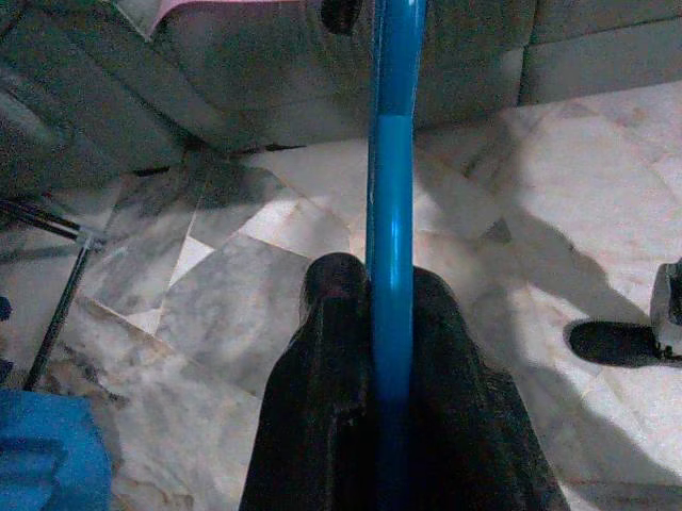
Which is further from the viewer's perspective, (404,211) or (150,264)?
(150,264)

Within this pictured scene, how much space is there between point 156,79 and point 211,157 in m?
0.322

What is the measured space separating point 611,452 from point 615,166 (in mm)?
490

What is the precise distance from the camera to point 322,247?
90.6 cm

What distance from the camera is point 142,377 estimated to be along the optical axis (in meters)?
0.938

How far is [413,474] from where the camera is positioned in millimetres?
60

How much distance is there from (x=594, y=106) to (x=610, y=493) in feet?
2.234

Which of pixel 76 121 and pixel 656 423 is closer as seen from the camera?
pixel 656 423

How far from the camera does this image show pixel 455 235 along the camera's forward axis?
0.831 metres

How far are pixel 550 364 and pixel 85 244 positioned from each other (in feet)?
3.509

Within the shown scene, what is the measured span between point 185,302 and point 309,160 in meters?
0.429

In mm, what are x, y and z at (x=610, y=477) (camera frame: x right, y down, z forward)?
(380, 319, 614)

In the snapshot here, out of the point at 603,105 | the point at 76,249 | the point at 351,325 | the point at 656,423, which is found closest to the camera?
the point at 351,325

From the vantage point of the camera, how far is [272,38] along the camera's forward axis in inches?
25.41

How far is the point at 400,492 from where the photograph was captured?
0.202 feet

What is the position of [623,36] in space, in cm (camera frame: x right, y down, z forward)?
(42.9, -33.4, 65.8)

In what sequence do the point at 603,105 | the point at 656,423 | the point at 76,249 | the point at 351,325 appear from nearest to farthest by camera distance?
the point at 351,325
the point at 656,423
the point at 603,105
the point at 76,249

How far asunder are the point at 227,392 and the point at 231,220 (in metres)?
0.387

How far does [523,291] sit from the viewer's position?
750mm

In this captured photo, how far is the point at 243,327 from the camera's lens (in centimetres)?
89.8

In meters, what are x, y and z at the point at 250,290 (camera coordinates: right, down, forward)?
(-0.199, 0.076, 0.925)

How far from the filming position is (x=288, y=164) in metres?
1.021

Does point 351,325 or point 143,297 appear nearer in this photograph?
point 351,325
